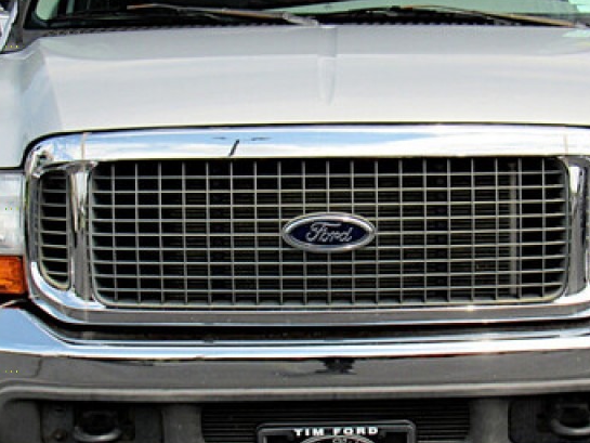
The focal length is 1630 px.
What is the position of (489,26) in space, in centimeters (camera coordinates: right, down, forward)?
(51, -51, 427)

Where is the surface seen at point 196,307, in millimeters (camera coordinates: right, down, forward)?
(-202, 176, 3349)

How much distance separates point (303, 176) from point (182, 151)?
0.25 meters

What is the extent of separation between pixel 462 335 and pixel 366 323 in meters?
0.20

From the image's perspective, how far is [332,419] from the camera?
325cm

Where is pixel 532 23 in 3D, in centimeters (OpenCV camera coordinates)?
(64, -54, 439)

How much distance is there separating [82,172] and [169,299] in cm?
32

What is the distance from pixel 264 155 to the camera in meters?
3.28

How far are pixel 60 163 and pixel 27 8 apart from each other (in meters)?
1.63

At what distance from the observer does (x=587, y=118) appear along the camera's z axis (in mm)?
3356

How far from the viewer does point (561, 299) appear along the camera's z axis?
131 inches

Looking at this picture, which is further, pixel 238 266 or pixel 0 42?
pixel 0 42

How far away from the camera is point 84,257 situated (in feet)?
11.1

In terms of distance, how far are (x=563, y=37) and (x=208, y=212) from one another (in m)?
1.23

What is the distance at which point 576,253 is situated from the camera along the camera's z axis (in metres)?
3.34

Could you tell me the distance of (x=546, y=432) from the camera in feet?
10.8

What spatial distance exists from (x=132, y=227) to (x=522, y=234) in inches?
31.6

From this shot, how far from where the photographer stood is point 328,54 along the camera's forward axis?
3.73m

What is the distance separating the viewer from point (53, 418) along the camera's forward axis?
333 cm

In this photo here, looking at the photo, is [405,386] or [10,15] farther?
[10,15]

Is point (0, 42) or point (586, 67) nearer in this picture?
point (586, 67)
